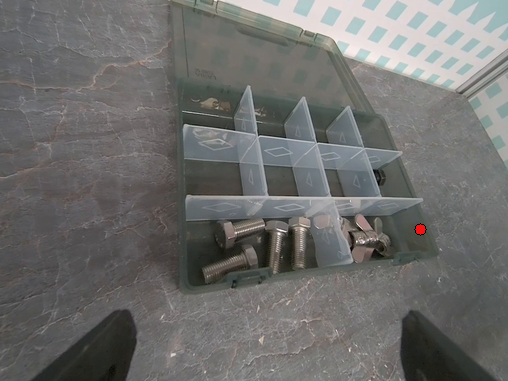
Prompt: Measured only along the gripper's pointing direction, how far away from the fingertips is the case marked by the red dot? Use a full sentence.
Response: The along-axis distance from the fingertips to the case marked by the red dot works out to 21 centimeters.

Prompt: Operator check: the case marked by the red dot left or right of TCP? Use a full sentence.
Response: Relative to my fingers, the case marked by the red dot is on my right.

